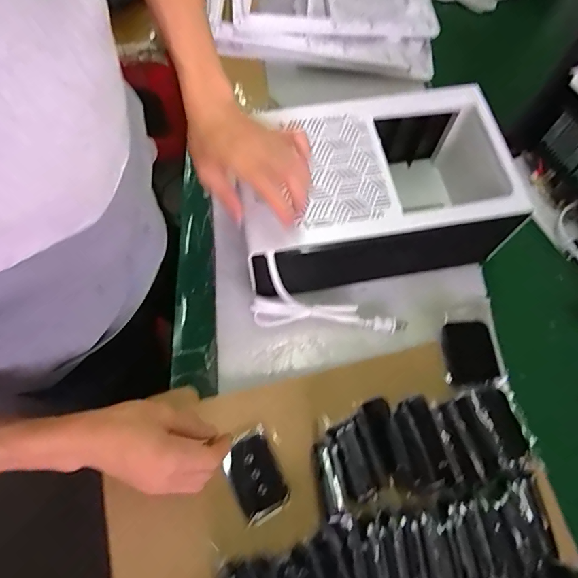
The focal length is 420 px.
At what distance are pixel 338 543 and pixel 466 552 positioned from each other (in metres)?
0.133

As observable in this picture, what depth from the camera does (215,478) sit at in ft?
1.603

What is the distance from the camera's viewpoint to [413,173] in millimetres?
690

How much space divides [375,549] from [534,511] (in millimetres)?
178

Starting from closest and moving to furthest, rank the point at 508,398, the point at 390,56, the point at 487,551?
the point at 487,551 → the point at 508,398 → the point at 390,56

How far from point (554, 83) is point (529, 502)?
55.9 cm

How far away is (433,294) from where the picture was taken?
0.607m

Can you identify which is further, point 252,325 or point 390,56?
point 390,56

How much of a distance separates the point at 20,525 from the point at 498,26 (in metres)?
1.904

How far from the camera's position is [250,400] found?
1.788 ft

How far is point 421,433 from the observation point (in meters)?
0.478

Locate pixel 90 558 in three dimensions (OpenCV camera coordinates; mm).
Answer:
(-665, 904, 1421)

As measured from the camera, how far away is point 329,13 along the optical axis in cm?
72.5

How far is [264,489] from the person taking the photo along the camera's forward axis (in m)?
0.490

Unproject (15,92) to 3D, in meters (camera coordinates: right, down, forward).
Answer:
(-0.127, -0.091, 0.197)

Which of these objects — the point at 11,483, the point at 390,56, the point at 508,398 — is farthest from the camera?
the point at 11,483

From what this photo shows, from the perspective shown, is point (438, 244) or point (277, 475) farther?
point (438, 244)

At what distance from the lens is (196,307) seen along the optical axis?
0.599m

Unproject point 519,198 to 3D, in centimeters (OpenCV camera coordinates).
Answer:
(27.3, -10.8, 50.3)

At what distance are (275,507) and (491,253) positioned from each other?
455 millimetres

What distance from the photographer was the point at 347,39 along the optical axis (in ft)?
2.373

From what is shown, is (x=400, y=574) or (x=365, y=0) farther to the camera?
(x=365, y=0)

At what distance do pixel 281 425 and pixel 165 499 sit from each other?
0.155 m
